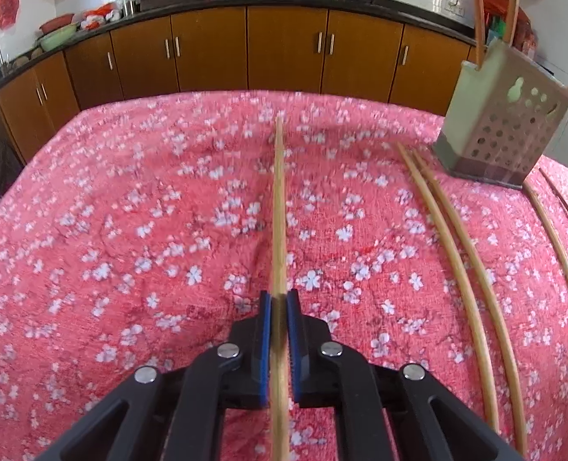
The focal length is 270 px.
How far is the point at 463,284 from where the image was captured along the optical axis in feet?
0.462

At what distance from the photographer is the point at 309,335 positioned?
0.088 m

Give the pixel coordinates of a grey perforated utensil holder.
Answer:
[502,120]

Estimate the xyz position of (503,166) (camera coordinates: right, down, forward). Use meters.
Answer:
(0.232, -0.068, 0.205)

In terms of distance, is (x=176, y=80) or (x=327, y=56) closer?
(x=327, y=56)

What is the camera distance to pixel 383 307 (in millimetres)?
134

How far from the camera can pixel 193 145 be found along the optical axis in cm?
22.2

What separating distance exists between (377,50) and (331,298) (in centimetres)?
137.5

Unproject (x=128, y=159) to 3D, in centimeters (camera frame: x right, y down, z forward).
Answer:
(-14.1, -6.5, 20.8)

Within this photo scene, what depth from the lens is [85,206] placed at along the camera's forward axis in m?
0.169

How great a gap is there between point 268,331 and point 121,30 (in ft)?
5.276

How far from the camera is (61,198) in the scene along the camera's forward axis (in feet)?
0.576

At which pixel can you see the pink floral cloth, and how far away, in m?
(105, 232), 0.156 m

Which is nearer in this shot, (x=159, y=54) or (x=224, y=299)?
(x=224, y=299)

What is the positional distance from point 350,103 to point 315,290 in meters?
0.254

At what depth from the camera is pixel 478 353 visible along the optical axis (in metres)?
0.113

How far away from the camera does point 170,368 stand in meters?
0.107

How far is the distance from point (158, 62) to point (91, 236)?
1.402 metres

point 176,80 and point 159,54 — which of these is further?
point 176,80

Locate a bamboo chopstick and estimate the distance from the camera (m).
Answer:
[278, 210], 0.164 m
